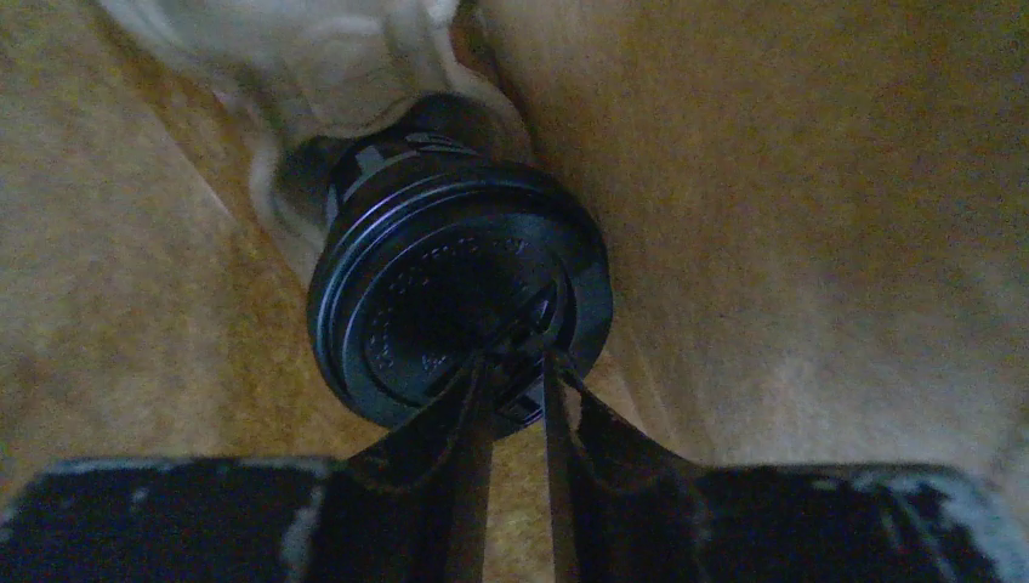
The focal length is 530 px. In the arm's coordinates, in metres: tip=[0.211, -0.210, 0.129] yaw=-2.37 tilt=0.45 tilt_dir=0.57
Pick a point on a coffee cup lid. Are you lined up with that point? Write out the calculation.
Coffee cup lid: pixel (419, 273)
Going straight down, the gripper lands at: (516, 357)
Error right in the picture: about -0.025 m
Error up in the picture: about 0.026 m
Picture right, in the arm's axes = (cos(yaw), sin(yaw)) = (cos(-2.37), sin(-2.37)) = (-0.717, -0.697)
Picture up, in the arm's axes = (-sin(yaw), cos(yaw)) = (0.697, -0.717)
Move = error right * picture right + error up * picture up = -0.025 * (-0.717, -0.697) + 0.026 * (0.697, -0.717) = (0.036, -0.001) m
Target = tip + move = (0.211, -0.210) + (0.036, -0.001) = (0.247, -0.211) m
Distance to move = sqrt(0.036^2 + (-0.001)^2) = 0.036 m
Lined up (within 0.02 m)? 0.036 >= 0.02, so no
